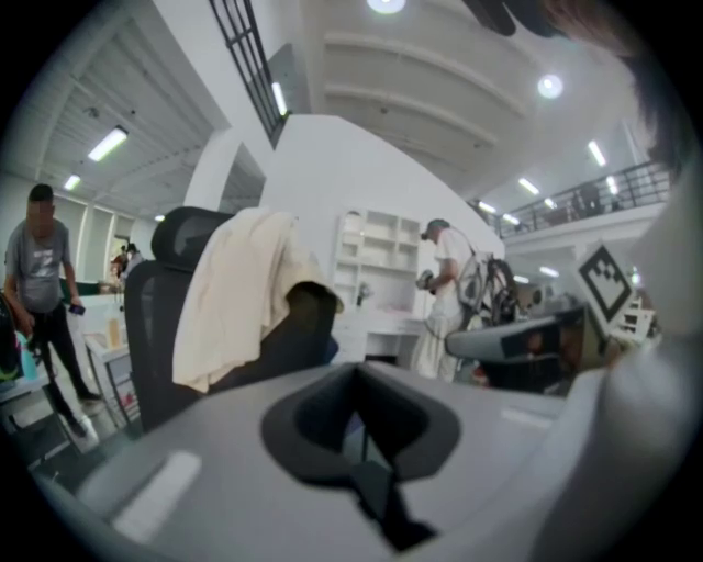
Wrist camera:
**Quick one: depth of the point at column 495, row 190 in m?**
From where the picture was taken, the point at column 495, row 190 is about 4.50 m away.

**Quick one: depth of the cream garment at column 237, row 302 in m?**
From where the picture was taken, the cream garment at column 237, row 302 is about 0.27 m away.

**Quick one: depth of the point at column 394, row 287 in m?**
From where the picture was taken, the point at column 394, row 287 is about 2.15 m away.

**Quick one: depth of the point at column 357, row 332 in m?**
From where the picture was taken, the point at column 357, row 332 is about 1.46 m away.

